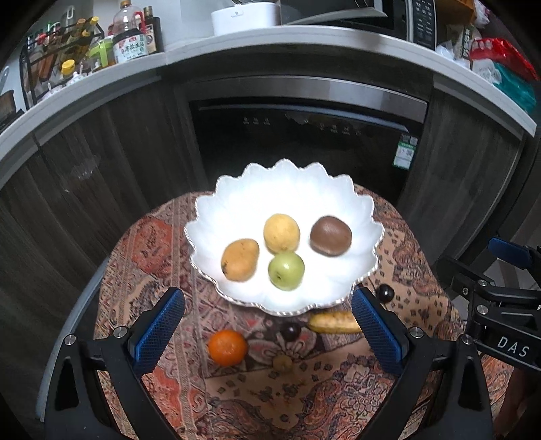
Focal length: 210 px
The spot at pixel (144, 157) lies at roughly 442 millimetres from the camera.
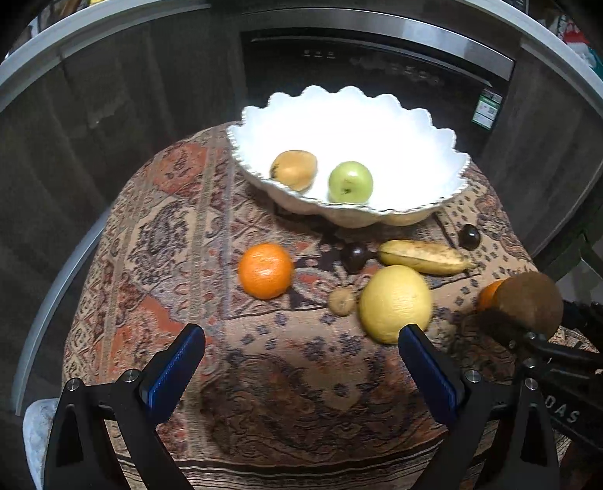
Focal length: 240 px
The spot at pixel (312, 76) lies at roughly 442 millimetres from the camera.
